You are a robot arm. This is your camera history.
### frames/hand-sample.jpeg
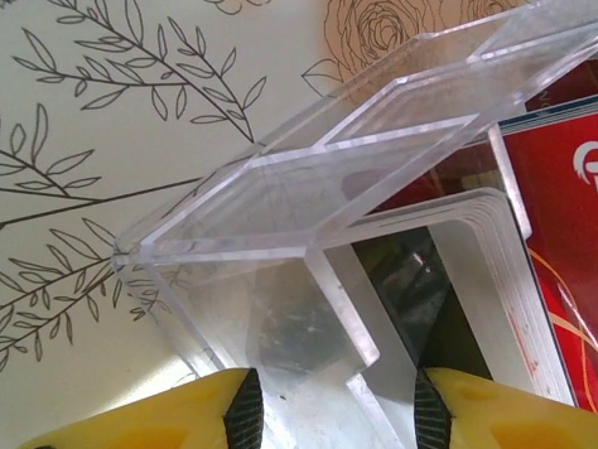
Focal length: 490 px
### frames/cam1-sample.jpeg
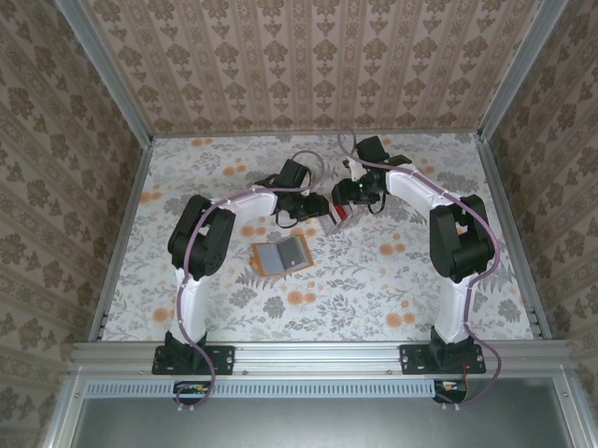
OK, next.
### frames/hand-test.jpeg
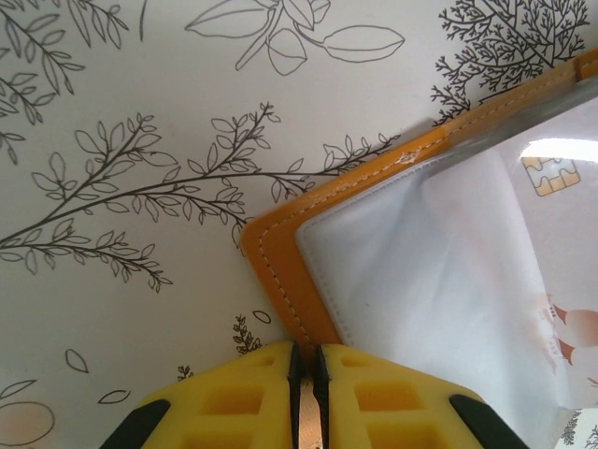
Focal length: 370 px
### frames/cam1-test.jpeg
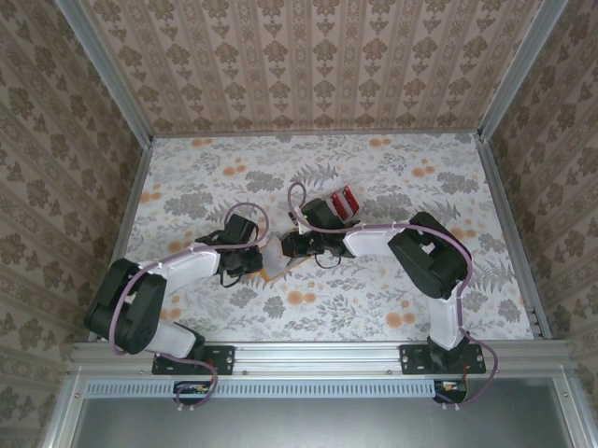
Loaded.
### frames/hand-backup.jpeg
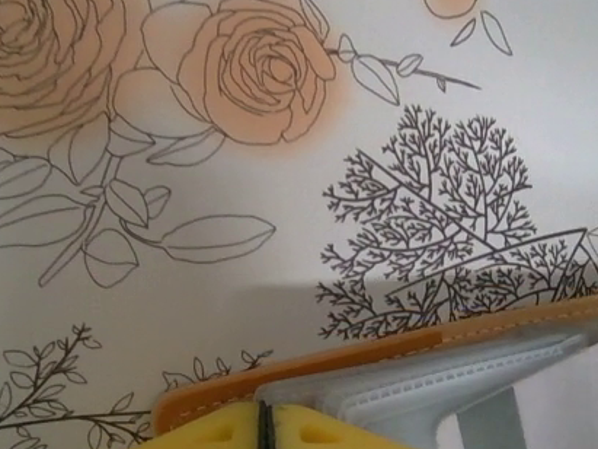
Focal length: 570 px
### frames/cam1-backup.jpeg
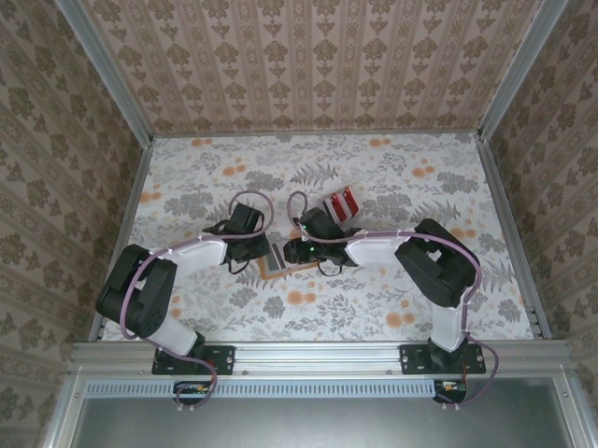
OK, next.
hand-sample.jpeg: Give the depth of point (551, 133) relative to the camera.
74 mm
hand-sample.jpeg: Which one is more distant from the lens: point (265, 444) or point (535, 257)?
Point (265, 444)
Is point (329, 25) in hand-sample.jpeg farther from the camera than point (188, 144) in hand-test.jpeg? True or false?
True
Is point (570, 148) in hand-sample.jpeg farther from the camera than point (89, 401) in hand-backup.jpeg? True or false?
False
